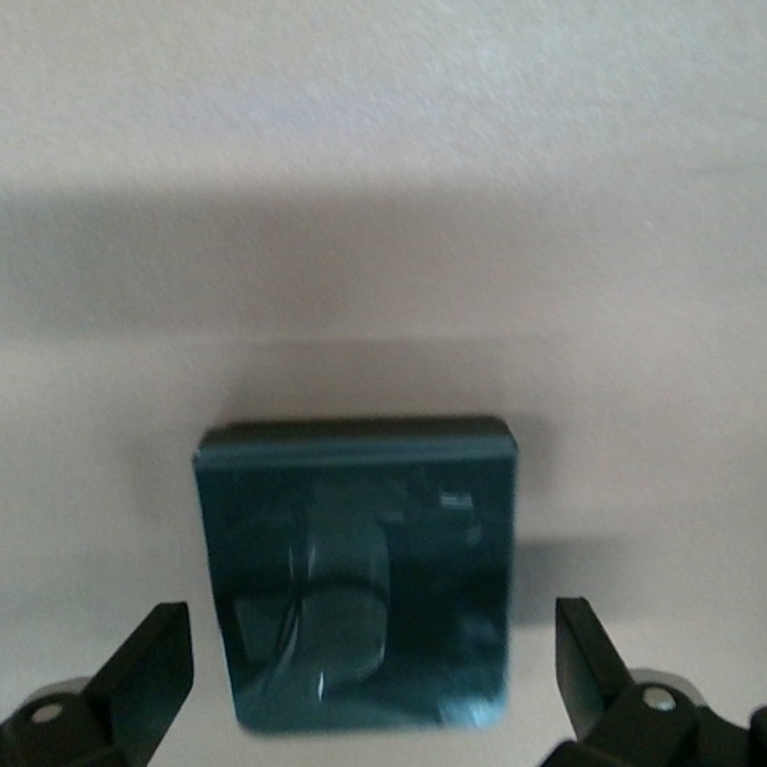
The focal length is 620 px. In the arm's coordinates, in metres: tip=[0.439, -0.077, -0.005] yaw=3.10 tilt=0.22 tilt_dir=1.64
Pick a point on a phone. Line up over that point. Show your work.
Phone: at (355, 569)
Spot straight below the gripper: (373, 611)
Error right in the image ≈ -0.003 m
Error up in the image ≈ 0.024 m
Image right, in the arm's axes = (cos(yaw), sin(yaw)) = (cos(3.10), sin(3.10)) = (-0.999, 0.042)
Image up, in the arm's axes = (-sin(yaw), cos(yaw)) = (-0.042, -0.999)
Move = error right × image right + error up × image up = -0.003 × (-0.999, 0.042) + 0.024 × (-0.042, -0.999) = (0.002, -0.024) m
New position = tip + move = (0.439, -0.077) + (0.002, -0.024) = (0.441, -0.101) m
Distance to move = √(0.002² + (-0.024)²) = 0.024 m
Lined up to begin with (within 0.02 m)? 0.024 ≥ 0.02, so no
